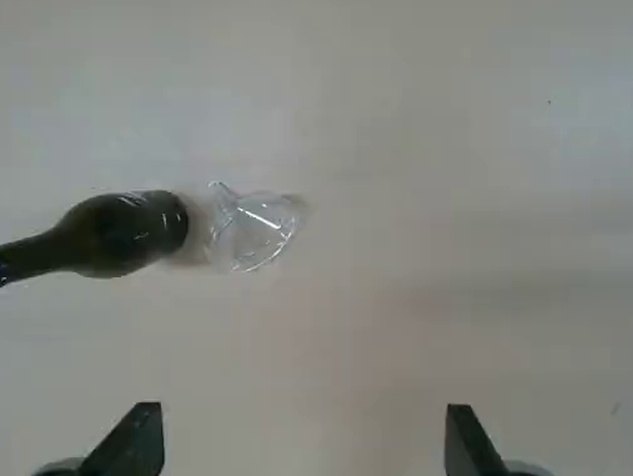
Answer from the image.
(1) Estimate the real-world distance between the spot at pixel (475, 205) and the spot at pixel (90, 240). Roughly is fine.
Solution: 42 centimetres
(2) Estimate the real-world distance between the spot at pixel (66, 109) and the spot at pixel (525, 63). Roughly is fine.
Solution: 56 centimetres
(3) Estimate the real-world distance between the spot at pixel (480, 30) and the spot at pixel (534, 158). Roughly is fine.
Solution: 16 centimetres
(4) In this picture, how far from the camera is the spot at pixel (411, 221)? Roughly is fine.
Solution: 59 centimetres
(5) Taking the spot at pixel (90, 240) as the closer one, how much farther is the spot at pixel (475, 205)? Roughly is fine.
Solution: 16 centimetres
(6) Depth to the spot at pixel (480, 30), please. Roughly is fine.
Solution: 56 centimetres
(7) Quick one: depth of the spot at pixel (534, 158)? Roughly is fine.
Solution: 57 centimetres
